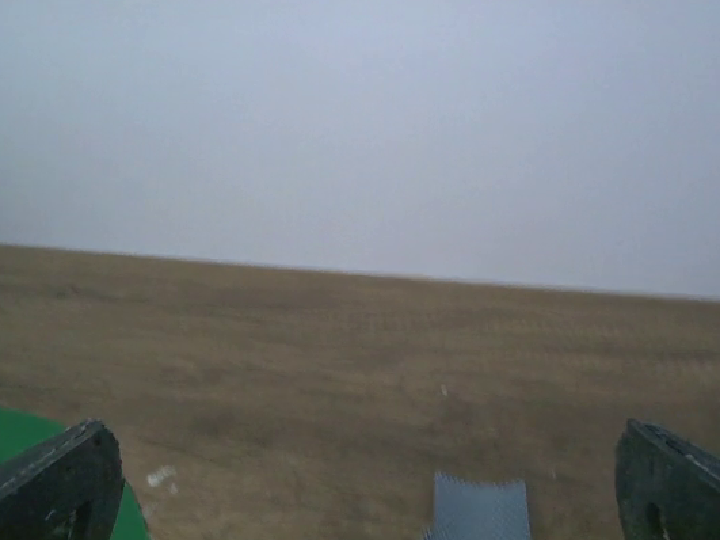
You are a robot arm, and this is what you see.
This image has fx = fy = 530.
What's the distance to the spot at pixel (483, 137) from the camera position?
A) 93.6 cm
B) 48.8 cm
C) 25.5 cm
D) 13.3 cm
B) 48.8 cm
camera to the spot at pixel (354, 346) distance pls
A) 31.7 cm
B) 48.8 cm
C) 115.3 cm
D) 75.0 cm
B) 48.8 cm
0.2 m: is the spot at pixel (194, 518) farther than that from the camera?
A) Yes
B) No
A) Yes
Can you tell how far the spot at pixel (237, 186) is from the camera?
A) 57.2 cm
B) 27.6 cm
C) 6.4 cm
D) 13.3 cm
A) 57.2 cm
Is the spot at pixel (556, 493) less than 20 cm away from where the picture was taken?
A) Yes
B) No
B) No
